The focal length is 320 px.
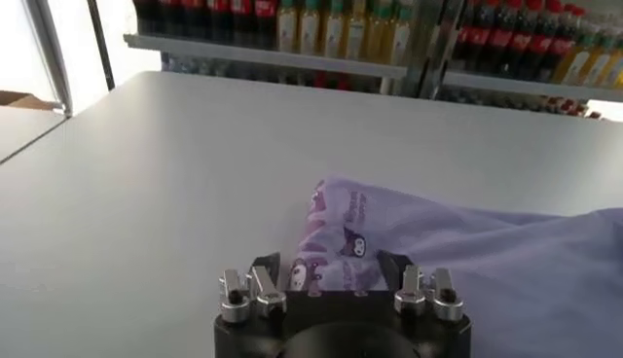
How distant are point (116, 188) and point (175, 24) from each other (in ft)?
2.902

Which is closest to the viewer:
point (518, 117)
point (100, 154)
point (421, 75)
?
point (100, 154)

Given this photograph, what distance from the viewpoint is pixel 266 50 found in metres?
1.004

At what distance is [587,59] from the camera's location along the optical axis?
107.2 centimetres

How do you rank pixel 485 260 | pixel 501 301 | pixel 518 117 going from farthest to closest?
pixel 518 117 → pixel 485 260 → pixel 501 301

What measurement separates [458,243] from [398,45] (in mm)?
916

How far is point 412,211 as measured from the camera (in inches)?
11.14

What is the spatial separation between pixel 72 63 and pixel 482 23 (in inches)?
72.64

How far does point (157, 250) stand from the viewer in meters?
0.231

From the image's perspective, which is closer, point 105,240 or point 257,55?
point 105,240

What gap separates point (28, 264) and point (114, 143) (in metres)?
0.162

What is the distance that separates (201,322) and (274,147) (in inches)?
8.74

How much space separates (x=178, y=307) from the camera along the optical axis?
198 millimetres

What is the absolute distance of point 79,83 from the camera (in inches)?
65.23

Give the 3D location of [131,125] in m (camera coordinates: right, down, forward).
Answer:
(-0.210, -0.068, 0.373)

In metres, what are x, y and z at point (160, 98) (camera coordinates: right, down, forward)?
(-0.210, -0.118, 0.442)

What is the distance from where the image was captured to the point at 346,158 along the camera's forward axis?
0.375m

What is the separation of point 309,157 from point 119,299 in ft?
0.752

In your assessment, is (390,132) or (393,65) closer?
(390,132)

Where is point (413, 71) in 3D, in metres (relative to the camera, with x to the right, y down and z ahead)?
(0.324, -0.360, 1.021)

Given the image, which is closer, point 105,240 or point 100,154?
point 105,240

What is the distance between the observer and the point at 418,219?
0.279 m

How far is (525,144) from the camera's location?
18.57 inches
